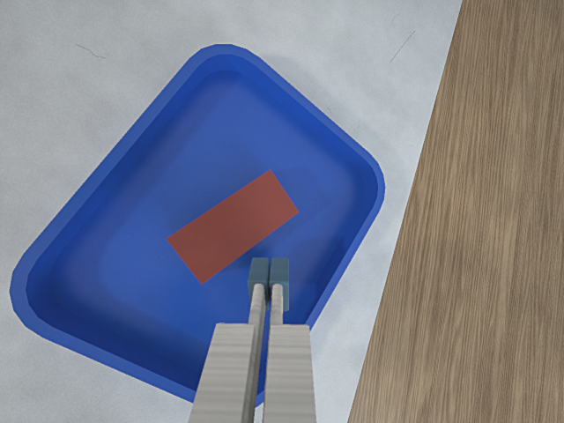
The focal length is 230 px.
how far away is the tray @ 167,180 from the block @ 233,226
Answer:
1.9 in
Please identify which of pixel 539,67 and pixel 256,70 is nearest the camera.
Answer:
Pixel 256,70
Looking at this photo, is the block @ 233,226 farther from the camera than pixel 387,402? True or false?
Answer:
False
Which is the more distant of pixel 290,113 and the tray @ 167,180?
Answer:
Pixel 290,113
